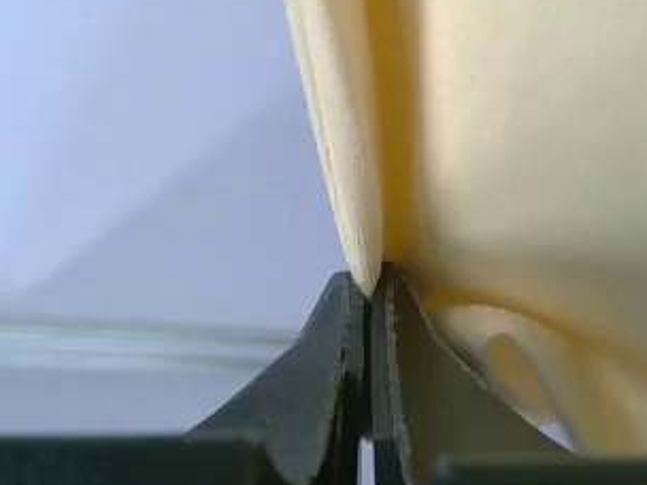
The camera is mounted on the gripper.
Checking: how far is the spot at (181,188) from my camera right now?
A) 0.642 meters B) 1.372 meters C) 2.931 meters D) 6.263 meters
A
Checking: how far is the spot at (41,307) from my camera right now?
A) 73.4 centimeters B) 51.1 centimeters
A
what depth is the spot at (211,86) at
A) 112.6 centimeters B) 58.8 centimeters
B
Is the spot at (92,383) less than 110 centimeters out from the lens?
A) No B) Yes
B
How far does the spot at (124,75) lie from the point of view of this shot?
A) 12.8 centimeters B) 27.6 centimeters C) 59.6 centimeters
C
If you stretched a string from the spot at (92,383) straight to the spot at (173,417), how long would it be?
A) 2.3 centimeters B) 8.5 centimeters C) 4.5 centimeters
B
